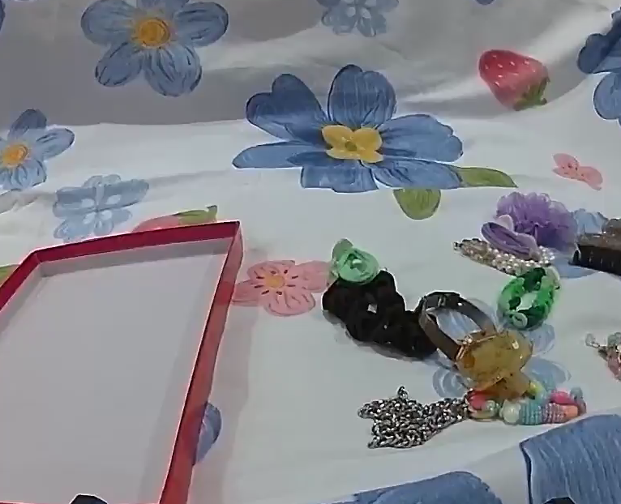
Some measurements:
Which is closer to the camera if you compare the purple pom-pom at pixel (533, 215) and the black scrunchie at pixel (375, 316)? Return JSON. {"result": "black scrunchie"}
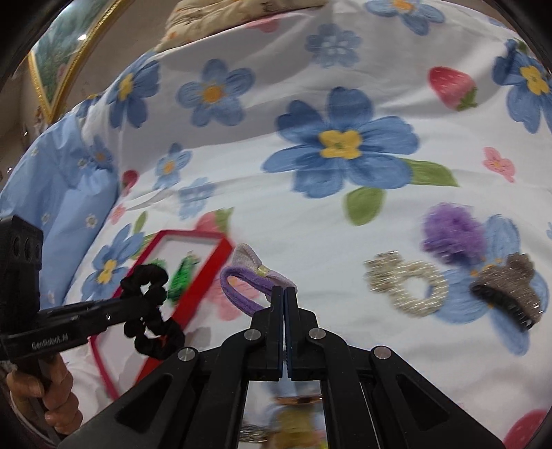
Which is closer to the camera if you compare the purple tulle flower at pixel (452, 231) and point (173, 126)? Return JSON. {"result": "purple tulle flower at pixel (452, 231)"}
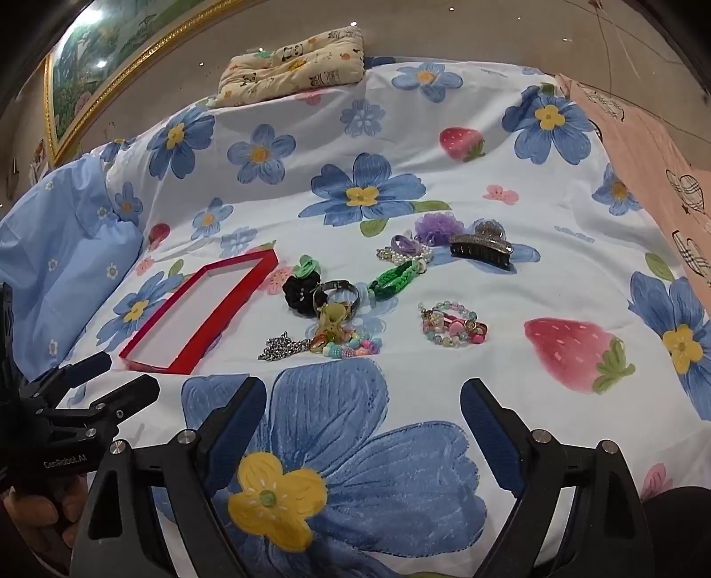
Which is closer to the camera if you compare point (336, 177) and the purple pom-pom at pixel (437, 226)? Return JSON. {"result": "purple pom-pom at pixel (437, 226)"}
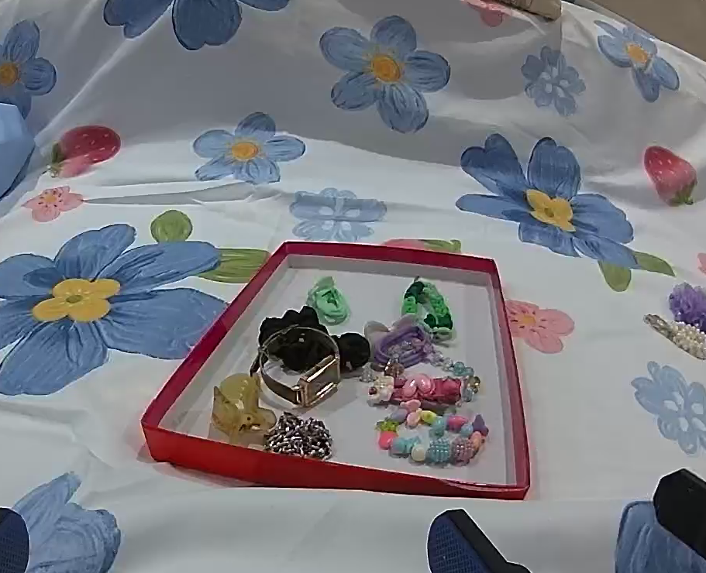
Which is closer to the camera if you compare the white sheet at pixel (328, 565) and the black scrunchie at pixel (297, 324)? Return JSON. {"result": "white sheet"}
